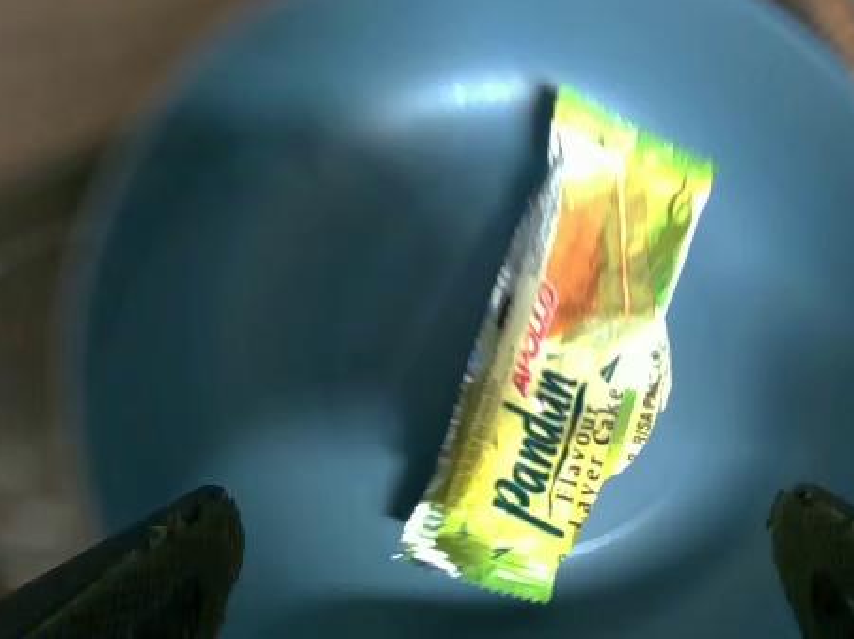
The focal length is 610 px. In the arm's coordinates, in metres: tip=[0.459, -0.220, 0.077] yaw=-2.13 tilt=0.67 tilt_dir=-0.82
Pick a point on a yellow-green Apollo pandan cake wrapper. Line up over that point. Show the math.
Yellow-green Apollo pandan cake wrapper: at (563, 395)
Spot straight below the gripper: (452, 480)
Offset right in the picture ≈ 0.028 m
Offset up in the picture ≈ 0.021 m
Picture right, in the arm's axes = (cos(yaw), sin(yaw)) = (cos(-2.13), sin(-2.13)) = (-0.531, -0.848)
Picture up, in the arm's axes = (-sin(yaw), cos(yaw)) = (0.848, -0.531)
Move = offset right × picture right + offset up × picture up = 0.028 × (-0.531, -0.848) + 0.021 × (0.848, -0.531) = (0.003, -0.035) m
New position = tip + move = (0.459, -0.220) + (0.003, -0.035) = (0.462, -0.255) m
Length of the move = √(0.003² + (-0.035)²) = 0.035 m
Lined up already (within 0.02 m)? 0.035 ≥ 0.02, so no
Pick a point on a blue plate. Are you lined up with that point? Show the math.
Blue plate: at (307, 207)
Spot straight below the gripper: (452, 480)
Offset right in the picture ≈ -0.040 m
Offset up in the picture ≈ 0.071 m
Picture right, in the arm's axes = (cos(yaw), sin(yaw)) = (cos(-2.13), sin(-2.13)) = (-0.531, -0.848)
Picture up, in the arm's axes = (-sin(yaw), cos(yaw)) = (0.848, -0.531)
Move = offset right × picture right + offset up × picture up = -0.040 × (-0.531, -0.848) + 0.071 × (0.848, -0.531) = (0.081, -0.004) m
New position = tip + move = (0.459, -0.220) + (0.081, -0.004) = (0.540, -0.224) m
Length of the move = √(0.081² + (-0.004)²) = 0.081 m
Lined up (within 0.02 m)? 0.081 ≥ 0.02, so no
